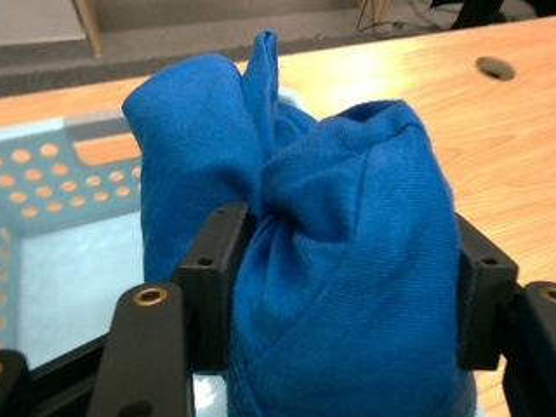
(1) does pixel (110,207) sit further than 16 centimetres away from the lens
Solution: yes
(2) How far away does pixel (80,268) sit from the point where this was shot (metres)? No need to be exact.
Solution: 0.26 metres
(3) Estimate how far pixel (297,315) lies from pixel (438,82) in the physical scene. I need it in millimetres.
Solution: 425 millimetres
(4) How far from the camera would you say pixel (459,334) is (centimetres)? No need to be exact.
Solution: 7 centimetres
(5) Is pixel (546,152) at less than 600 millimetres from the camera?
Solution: yes
